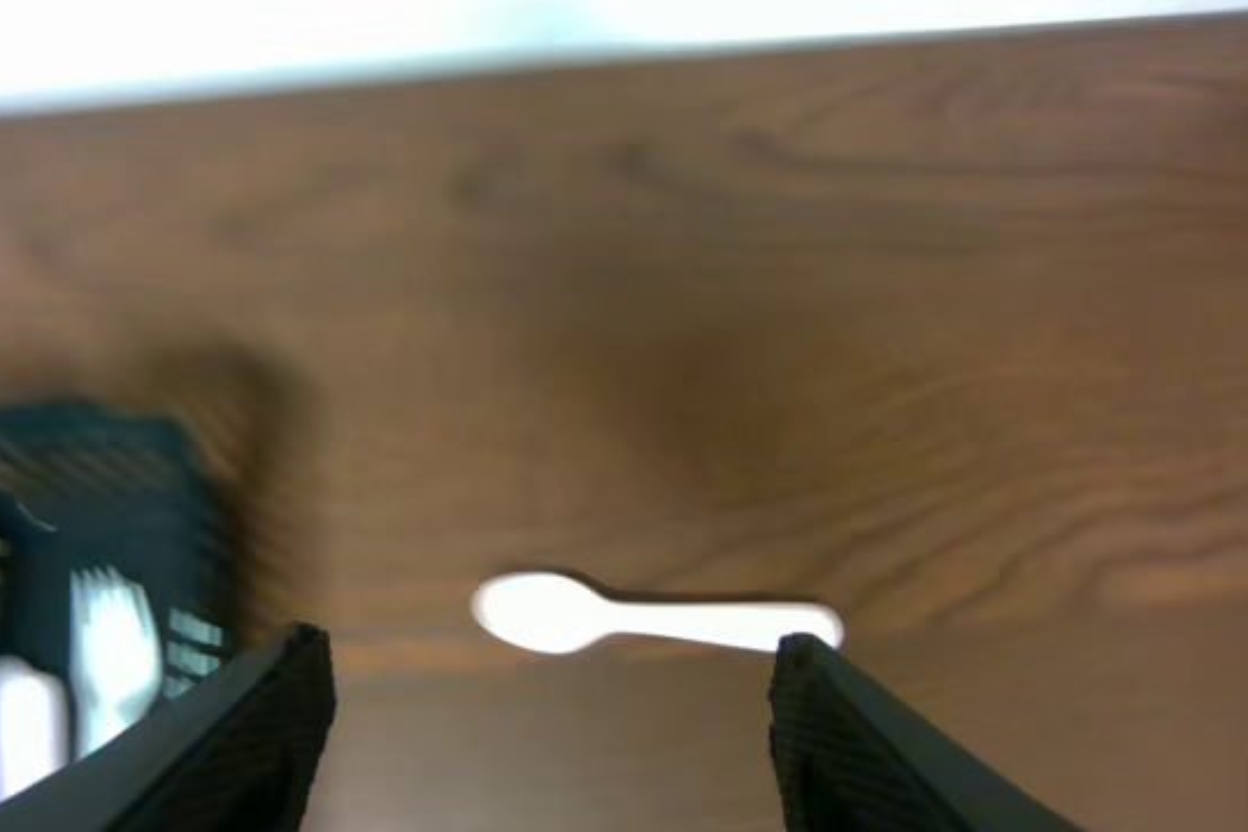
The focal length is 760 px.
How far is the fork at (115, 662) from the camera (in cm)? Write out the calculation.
Real span ≈ 3.9 cm
Opposite edges: (70, 665), (158, 660)
Span in the image = √((158 - 70)² + (665 - 660)²) = 88 px
Depth = focal length · real span / span in the image = 760 · 3.9 / 88 = 33.7 cm
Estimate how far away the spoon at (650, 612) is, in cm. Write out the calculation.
Real span ≈ 16.4 cm
Opposite edges: (472, 612), (833, 612)
Span in the image = 833 - 472 = 361 px
Depth = focal length · real span / span in the image = 760 · 16.4 / 361 = 34.5 cm
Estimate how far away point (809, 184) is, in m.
0.420
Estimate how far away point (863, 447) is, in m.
0.369
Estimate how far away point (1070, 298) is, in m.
0.399
